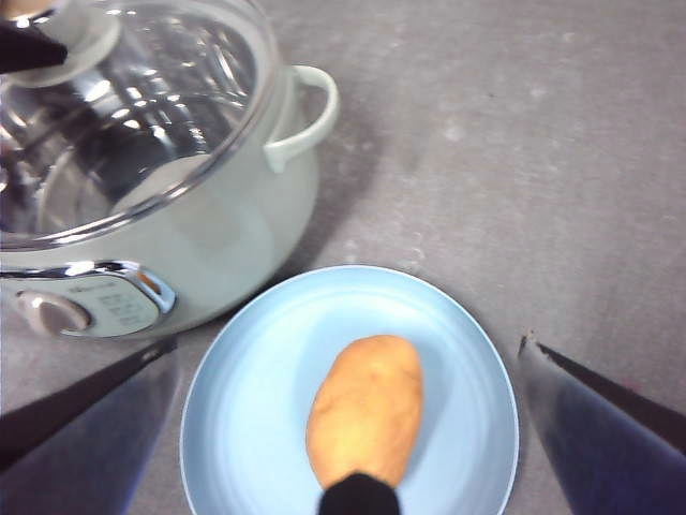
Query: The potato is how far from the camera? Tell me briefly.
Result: About 10.0 inches.
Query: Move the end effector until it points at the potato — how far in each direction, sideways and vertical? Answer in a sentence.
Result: Move 0.3 inches right and 3.7 inches down.
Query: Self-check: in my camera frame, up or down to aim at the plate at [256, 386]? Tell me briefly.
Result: Down, in the camera frame.
